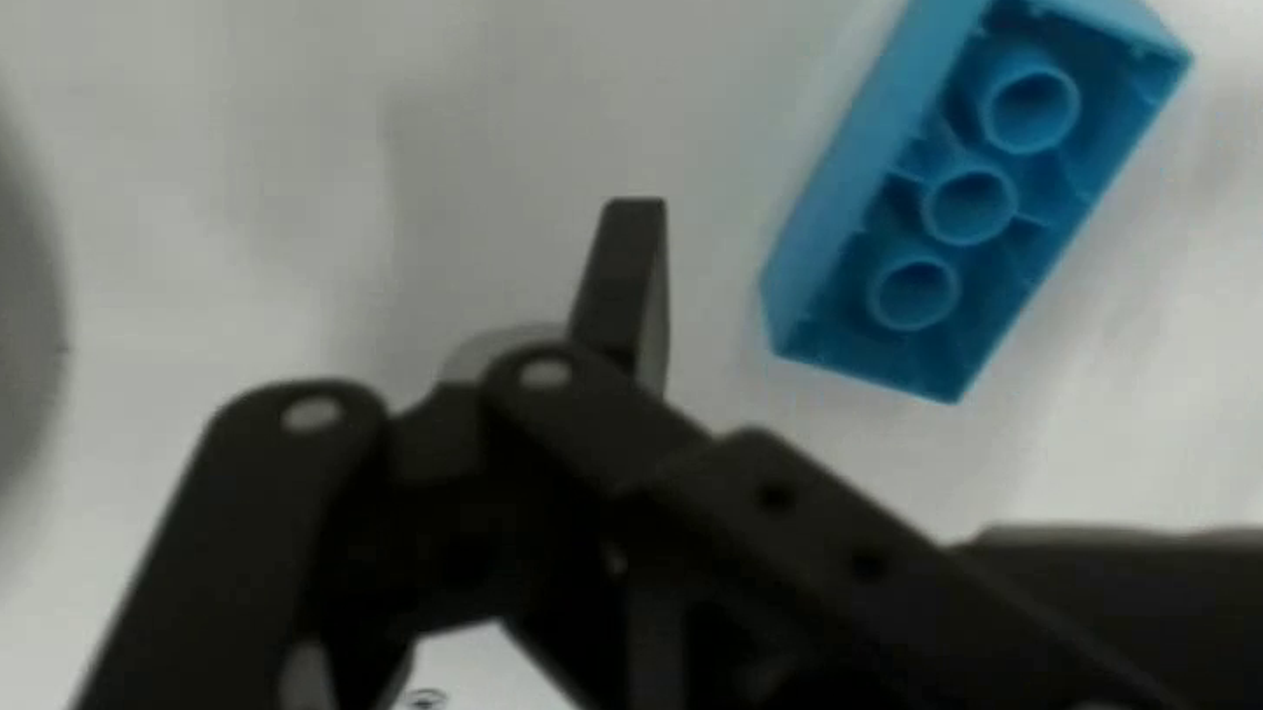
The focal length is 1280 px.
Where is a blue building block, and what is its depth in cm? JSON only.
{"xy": [1027, 70], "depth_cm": 18.1}
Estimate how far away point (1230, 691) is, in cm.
8.1
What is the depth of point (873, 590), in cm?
8.1
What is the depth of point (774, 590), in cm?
8.2
